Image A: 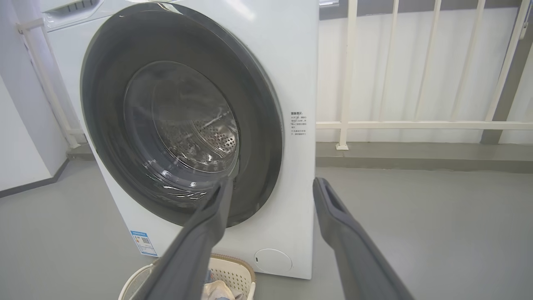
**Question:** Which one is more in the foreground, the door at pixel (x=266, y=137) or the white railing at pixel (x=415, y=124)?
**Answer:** The door

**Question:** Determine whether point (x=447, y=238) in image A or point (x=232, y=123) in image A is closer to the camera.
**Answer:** Point (x=232, y=123) in image A

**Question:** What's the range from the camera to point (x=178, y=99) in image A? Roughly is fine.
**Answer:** About 17 inches

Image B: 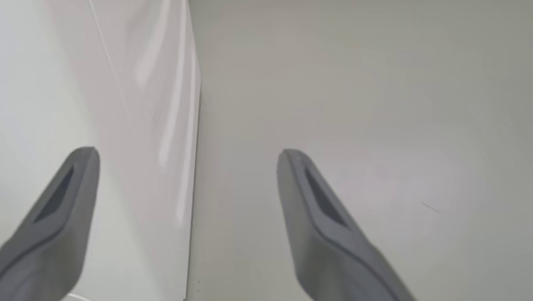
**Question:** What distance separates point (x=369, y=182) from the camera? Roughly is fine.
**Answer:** About 22 inches

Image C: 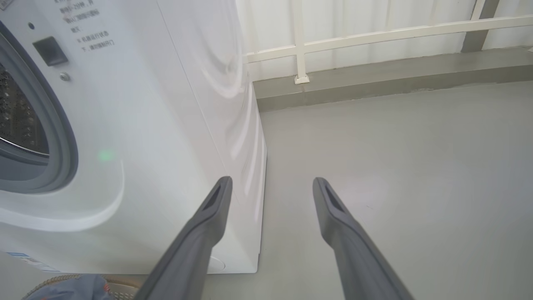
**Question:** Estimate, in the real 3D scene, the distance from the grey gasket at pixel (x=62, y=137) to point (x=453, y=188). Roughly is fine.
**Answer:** About 28 inches

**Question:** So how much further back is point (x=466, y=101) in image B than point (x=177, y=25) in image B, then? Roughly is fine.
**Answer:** About 6 inches

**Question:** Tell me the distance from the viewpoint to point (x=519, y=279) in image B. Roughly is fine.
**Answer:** About 19 inches

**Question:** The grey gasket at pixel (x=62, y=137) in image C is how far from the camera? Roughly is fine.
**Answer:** About 8 inches

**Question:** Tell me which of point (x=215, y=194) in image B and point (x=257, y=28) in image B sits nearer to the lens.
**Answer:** Point (x=215, y=194) in image B

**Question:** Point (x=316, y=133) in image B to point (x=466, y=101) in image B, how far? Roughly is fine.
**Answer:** About 8 inches

